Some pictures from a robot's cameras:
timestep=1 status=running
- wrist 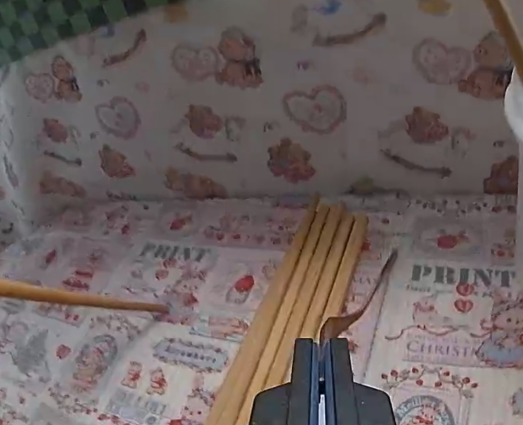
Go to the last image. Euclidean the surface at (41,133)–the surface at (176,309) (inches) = 7
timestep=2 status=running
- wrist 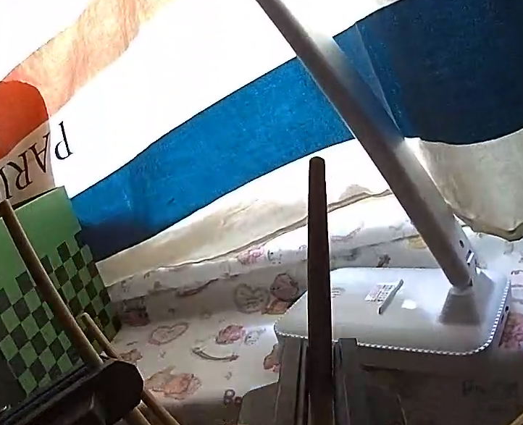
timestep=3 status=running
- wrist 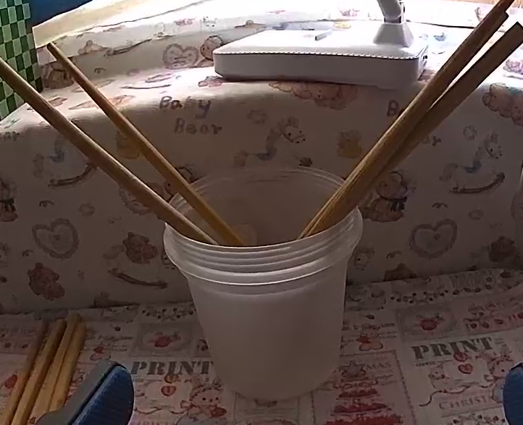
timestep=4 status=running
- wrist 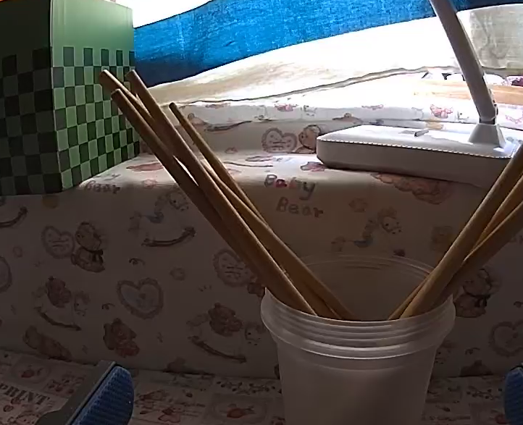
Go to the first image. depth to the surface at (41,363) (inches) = 9
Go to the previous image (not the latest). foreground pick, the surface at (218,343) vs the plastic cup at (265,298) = plastic cup at (265,298)
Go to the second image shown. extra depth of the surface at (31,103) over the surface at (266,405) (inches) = 11
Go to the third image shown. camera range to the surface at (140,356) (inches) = 11
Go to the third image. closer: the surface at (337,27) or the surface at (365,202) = surface at (365,202)
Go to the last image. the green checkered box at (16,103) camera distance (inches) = 10
